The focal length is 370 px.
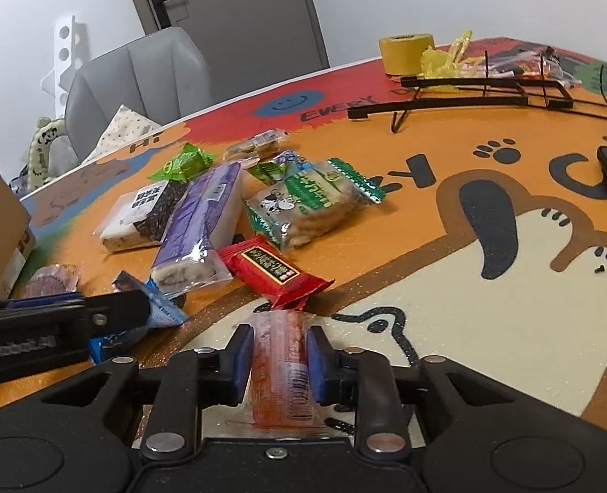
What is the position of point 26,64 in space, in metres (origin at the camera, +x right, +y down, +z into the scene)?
(-1.415, -0.955, 1.385)

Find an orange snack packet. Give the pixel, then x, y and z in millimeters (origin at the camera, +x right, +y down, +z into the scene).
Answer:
(281, 376), at (-7, 43, 119)

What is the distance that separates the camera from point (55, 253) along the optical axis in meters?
0.313

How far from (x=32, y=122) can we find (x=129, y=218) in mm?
1962

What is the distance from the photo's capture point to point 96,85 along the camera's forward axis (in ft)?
3.045

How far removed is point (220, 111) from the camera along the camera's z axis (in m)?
0.524

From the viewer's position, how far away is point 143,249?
0.274 m

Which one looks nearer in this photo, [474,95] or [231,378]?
[231,378]

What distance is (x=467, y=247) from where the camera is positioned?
0.654ft

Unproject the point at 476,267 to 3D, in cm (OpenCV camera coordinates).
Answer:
(9.3, 1.1, 18.6)

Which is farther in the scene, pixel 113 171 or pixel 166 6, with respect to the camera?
pixel 166 6

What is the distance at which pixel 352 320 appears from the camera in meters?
0.180

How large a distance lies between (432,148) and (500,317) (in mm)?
179

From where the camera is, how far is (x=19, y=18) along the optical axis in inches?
48.63

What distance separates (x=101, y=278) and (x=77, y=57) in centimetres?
182.3

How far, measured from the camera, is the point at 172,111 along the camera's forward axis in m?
1.006

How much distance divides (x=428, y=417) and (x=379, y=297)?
4.34 inches

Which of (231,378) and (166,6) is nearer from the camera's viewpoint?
(231,378)
